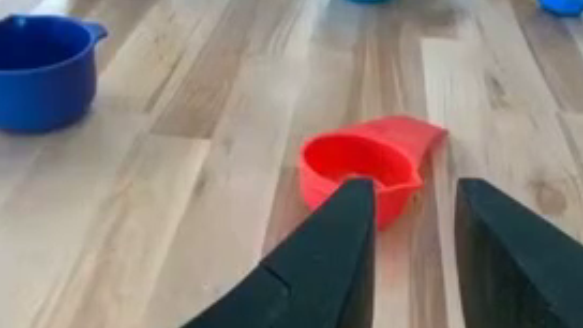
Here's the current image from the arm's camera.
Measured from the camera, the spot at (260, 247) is 13.8 inches away.
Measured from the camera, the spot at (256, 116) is 17.6 inches away.
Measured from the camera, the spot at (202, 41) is 20.9 inches away.
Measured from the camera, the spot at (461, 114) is 18.0 inches away.
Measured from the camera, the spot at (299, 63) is 20.1 inches away.
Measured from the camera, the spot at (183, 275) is 13.1 inches away.
